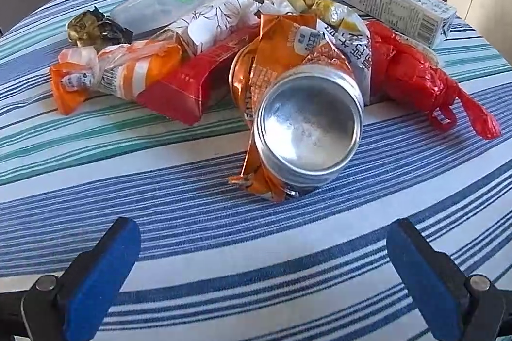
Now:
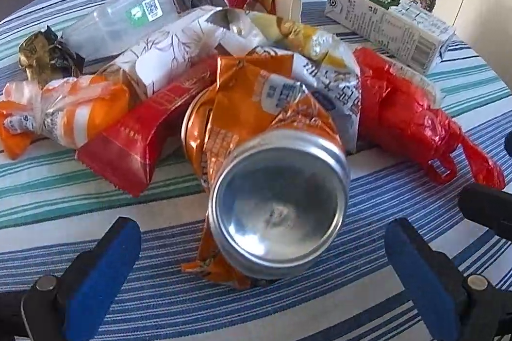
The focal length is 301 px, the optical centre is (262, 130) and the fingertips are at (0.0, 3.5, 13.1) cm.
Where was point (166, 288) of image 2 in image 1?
[211, 206]
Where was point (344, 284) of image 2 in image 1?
[364, 203]
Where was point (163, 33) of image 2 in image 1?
[207, 7]
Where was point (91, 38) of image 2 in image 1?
[139, 13]
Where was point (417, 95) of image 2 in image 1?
[419, 57]
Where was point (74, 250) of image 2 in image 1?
[128, 181]
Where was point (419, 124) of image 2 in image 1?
[420, 77]
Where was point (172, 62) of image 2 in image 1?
[216, 28]
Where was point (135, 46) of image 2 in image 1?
[185, 16]
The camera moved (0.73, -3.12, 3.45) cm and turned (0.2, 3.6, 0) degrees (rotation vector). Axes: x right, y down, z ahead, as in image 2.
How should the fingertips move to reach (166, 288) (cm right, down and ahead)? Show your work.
Match in image 1: (211, 206)
Lens distortion: too large to triangulate
Depth ≈ 11.9 cm
Right of the camera ≈ -4.4 cm
Down from the camera ≈ 7.3 cm
From the fingertips = (right, down, depth) − fingertips = (-4.4, 7.3, 11.9) − (0.0, 3.5, 13.1) = (-4.4, 3.8, -1.2) cm
Between the fingers? no
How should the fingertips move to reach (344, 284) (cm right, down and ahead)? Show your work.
Match in image 1: (364, 203)
Lens distortion: too large to triangulate
Depth ≈ 12.4 cm
Right of the camera ≈ 3.9 cm
Down from the camera ≈ 7.2 cm
From the fingertips = (right, down, depth) − fingertips = (3.9, 7.2, 12.4) − (0.0, 3.5, 13.1) = (3.9, 3.7, -0.7) cm
Between the fingers? no
